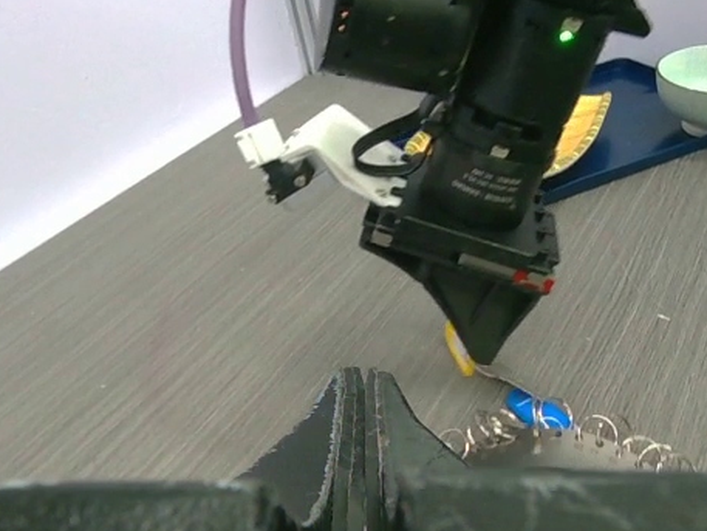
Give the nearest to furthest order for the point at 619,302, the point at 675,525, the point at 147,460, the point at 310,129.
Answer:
the point at 675,525 → the point at 310,129 → the point at 147,460 → the point at 619,302

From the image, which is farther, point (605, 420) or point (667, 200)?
point (667, 200)

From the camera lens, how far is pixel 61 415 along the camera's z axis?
1.434 feet

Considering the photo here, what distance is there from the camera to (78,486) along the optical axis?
0.034 meters

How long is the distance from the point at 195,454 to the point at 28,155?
44.9 centimetres

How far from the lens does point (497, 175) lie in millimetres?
276

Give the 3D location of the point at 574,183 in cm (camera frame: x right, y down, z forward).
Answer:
(19.3, -7.1, 52.7)

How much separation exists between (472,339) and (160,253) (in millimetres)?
357

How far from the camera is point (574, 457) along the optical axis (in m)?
0.322

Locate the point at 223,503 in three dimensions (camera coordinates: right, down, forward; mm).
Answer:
(-7, 13, 33)

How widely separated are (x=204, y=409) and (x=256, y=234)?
216mm

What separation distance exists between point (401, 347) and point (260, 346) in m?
0.107

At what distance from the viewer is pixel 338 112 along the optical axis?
323mm

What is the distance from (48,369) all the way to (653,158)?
54.5 centimetres

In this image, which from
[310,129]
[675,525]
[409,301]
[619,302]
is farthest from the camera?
[409,301]

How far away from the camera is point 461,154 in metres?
0.278

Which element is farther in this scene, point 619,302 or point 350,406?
point 619,302

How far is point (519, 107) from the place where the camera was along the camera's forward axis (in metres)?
0.256

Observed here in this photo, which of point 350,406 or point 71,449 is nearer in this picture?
point 350,406

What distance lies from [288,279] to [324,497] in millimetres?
452

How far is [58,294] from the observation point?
57.2cm

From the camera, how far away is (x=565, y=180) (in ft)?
1.794

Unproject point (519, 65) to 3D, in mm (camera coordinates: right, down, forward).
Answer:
(67, -80, 247)
